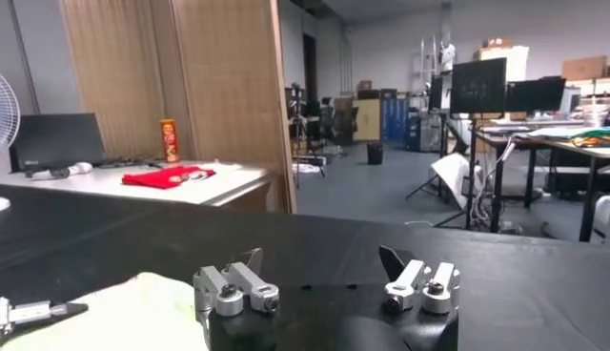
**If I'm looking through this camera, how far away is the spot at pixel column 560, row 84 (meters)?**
3.14

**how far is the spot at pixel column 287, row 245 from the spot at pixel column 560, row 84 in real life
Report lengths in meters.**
3.83

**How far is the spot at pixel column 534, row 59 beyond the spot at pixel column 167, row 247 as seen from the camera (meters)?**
5.40

